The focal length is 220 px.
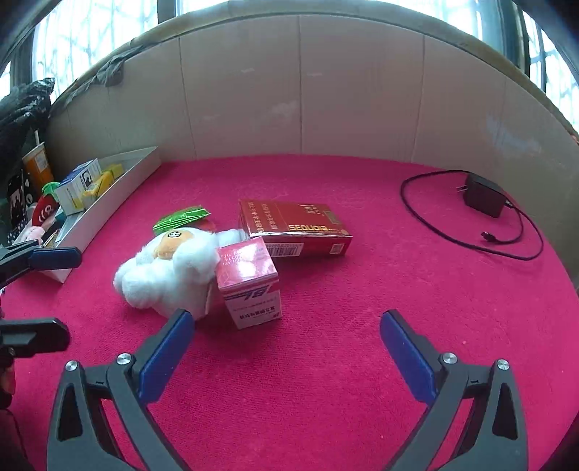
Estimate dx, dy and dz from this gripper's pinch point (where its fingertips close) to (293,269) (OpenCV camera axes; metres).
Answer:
(0.005, -0.017, 0.052)

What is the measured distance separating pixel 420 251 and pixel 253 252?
0.160 meters

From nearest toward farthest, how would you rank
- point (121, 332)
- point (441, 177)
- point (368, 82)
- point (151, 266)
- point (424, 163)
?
point (151, 266), point (121, 332), point (368, 82), point (441, 177), point (424, 163)

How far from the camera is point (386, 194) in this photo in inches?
10.18

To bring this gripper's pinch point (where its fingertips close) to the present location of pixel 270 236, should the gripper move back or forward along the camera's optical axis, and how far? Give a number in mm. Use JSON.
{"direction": "forward", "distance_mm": 24}

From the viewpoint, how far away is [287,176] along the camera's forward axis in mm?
300

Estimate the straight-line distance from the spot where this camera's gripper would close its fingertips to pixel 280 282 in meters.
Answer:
0.045

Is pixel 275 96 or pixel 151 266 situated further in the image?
pixel 275 96

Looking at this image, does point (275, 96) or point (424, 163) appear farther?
point (424, 163)

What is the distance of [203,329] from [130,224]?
0.195 meters

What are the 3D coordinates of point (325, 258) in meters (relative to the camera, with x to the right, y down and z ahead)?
(0.033, 0.011, 0.189)

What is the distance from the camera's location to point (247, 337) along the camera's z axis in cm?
14.0

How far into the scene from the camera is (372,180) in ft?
0.938

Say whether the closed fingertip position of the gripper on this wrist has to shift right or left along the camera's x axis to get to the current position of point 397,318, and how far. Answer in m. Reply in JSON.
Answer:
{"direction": "right", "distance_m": 0.051}

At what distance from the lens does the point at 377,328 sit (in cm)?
13.9

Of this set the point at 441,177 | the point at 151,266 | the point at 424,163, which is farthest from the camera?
the point at 424,163

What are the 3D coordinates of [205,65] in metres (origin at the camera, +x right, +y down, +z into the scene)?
(-0.132, -0.292, 0.256)

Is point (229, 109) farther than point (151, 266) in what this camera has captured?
Yes

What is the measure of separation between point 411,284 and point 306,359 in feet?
0.344

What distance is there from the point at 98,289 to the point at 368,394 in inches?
10.06

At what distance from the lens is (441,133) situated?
0.284m

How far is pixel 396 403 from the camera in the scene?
99mm

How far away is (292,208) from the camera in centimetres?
19.0

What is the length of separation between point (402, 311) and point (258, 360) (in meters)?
0.109

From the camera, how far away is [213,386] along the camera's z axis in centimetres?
11.5

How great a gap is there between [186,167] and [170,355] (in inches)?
14.19

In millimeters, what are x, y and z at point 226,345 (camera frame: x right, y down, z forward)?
(-40, 67, 136)
